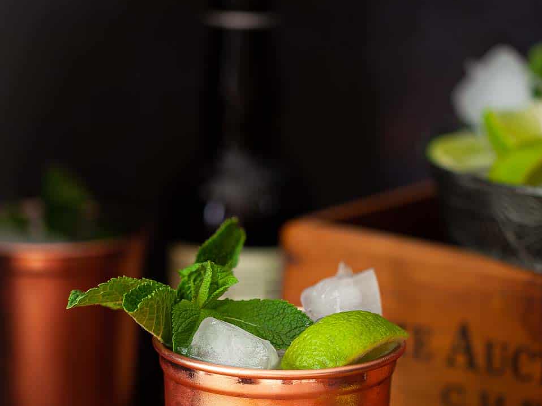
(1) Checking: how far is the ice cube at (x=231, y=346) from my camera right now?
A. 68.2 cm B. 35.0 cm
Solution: A. 68.2 cm
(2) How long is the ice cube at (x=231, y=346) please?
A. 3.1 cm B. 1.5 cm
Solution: A. 3.1 cm
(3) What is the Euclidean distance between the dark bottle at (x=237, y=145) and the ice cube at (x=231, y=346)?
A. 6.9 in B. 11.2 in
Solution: B. 11.2 in
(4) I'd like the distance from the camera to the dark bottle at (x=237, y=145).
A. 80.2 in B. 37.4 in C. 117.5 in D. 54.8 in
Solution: B. 37.4 in
